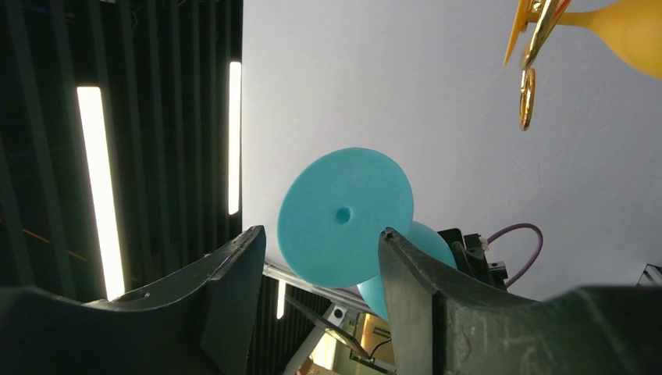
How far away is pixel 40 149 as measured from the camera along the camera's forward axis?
1449mm

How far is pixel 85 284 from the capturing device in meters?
1.83

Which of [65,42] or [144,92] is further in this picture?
[144,92]

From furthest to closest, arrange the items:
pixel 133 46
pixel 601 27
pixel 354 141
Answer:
1. pixel 133 46
2. pixel 354 141
3. pixel 601 27

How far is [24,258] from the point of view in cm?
152.9

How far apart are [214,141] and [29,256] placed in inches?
46.51

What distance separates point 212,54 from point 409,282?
7.551 feet

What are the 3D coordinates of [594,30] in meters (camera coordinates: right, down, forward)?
(0.203, -0.123, 0.254)

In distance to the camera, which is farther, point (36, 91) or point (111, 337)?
point (36, 91)

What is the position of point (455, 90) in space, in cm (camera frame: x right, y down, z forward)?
(25.6, -20.2, 66.9)

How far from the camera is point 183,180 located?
222.0 centimetres

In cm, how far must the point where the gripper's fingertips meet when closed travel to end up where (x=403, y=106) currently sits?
62.8

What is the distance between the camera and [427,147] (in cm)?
72.6

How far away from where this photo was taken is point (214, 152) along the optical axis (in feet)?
7.78

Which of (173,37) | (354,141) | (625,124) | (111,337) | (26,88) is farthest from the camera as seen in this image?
(173,37)

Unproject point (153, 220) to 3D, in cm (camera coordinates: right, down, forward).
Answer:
(-112.1, 18.7, 217.2)

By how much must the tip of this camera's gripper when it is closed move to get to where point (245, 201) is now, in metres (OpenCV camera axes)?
(-0.233, 0.009, 0.833)

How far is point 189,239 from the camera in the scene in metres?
2.44

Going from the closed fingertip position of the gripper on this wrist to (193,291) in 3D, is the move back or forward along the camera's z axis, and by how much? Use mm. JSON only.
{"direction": "back", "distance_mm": 74}

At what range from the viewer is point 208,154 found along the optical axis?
2343 millimetres

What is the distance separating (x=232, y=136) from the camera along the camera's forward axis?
8.000ft

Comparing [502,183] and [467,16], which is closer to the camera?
[467,16]

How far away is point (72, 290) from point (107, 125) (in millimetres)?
869

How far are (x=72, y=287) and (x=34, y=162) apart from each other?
2.226ft

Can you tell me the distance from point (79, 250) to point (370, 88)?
5.959 ft

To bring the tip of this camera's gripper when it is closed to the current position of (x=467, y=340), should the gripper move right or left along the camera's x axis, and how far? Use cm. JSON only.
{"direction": "right", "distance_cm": 2.7}
